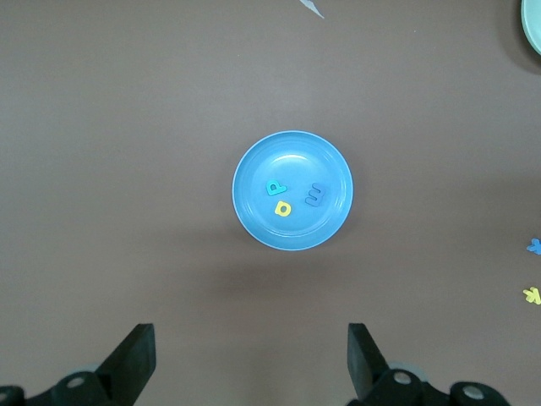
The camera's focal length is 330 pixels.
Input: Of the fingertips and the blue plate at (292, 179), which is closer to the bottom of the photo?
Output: The fingertips
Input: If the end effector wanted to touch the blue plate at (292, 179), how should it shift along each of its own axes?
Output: Right by 4.1 cm, up by 7.3 cm, forward by 39.3 cm
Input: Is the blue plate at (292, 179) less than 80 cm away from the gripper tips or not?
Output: Yes
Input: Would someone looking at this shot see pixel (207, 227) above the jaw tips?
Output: Yes
